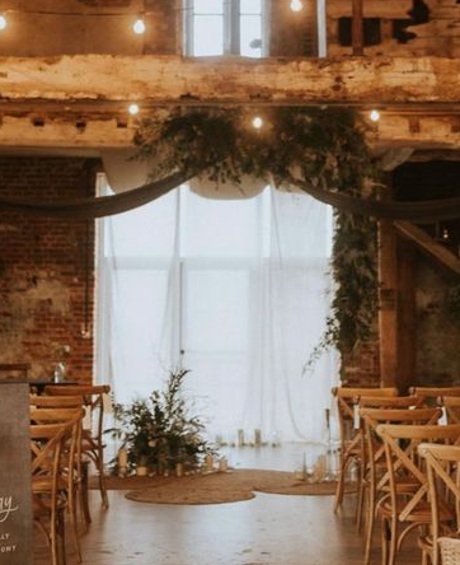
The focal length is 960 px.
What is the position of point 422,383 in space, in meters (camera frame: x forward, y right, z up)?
(11.06, 2.22, -1.16)

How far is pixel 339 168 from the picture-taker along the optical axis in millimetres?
7241

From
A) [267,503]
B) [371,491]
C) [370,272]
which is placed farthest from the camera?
[370,272]

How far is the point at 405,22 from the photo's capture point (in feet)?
31.2

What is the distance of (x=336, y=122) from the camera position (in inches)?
281

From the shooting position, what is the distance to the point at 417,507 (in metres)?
4.85

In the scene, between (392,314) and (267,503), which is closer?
(267,503)

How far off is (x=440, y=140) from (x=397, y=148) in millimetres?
480

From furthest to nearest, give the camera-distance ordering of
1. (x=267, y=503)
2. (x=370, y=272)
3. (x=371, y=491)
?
(x=370, y=272)
(x=267, y=503)
(x=371, y=491)

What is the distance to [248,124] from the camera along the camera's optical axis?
22.8ft

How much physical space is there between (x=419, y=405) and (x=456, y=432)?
1855mm

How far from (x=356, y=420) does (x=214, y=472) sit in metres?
2.75

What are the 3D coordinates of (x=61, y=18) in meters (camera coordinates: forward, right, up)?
(10.71, -1.88, 2.94)

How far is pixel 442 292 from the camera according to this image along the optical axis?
438 inches

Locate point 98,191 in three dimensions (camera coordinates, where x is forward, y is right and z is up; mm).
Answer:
(11081, -1514, 1047)

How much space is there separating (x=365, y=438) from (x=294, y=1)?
16.5 feet

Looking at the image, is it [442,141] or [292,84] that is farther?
[442,141]

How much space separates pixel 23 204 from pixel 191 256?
16.2 feet

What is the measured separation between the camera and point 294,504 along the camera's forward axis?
7.58 m

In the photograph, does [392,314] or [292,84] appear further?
[392,314]

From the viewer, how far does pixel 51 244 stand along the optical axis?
11.1 metres

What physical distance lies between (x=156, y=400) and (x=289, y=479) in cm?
156

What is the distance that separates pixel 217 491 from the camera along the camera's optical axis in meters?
8.09
